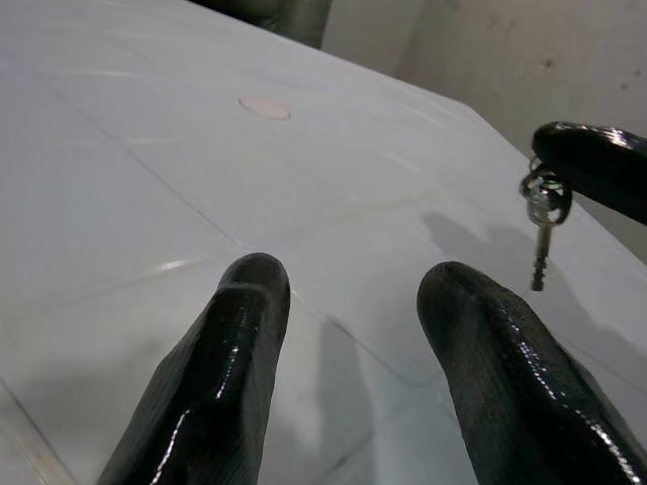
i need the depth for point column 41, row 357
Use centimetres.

Point column 41, row 357 sits about 13.7cm away.

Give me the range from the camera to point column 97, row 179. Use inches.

Its depth is about 8.9in.

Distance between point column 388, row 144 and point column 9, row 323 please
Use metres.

Around 0.373m.

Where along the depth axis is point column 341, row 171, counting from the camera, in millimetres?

Point column 341, row 171 sits about 344mm away.

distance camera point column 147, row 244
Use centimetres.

Roughly 19.8cm.

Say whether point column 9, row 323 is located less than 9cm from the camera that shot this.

No.

